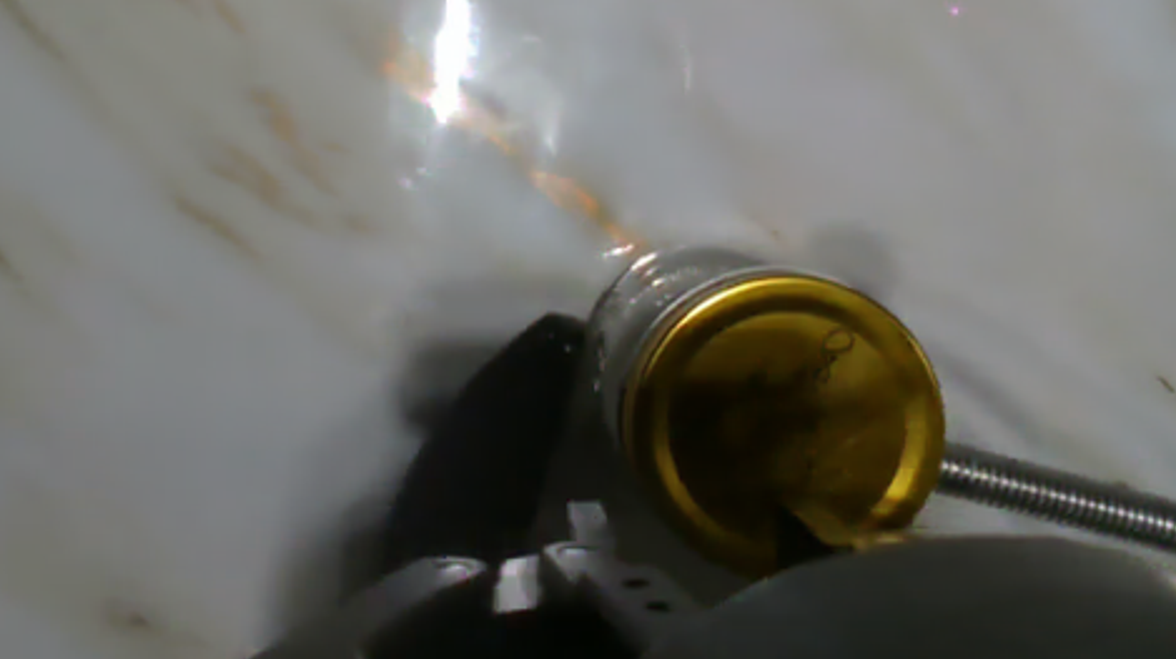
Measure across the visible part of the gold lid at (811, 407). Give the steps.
Actual size ≈ 6.8 cm
Endpoints: (646, 483), (925, 356)
Size in pixels = √((925 - 646)² + (483 - 356)²) = 307 px
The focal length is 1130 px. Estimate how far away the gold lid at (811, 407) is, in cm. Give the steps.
Depth = focal length × actual size / size in pixels = 1130 × 6.8 / 307 = 25.0 cm
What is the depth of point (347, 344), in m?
0.343
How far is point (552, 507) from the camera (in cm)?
33.6
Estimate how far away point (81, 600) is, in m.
0.345
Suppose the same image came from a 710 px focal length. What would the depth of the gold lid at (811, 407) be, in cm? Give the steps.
Depth = focal length × actual size / size in pixels = 710 × 6.8 / 307 = 15.7 cm
